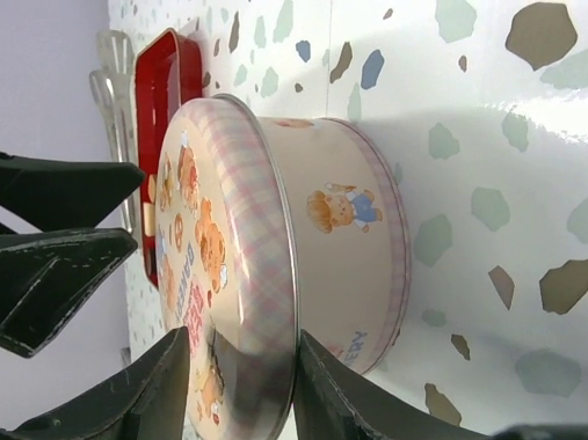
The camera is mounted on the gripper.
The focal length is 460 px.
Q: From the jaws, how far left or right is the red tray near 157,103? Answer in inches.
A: Left: 3.6 inches
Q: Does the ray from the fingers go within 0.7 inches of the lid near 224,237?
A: No
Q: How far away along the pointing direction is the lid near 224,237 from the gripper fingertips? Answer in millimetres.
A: 10 millimetres
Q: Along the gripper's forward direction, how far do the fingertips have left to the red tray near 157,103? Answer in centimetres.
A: 38.1 centimetres
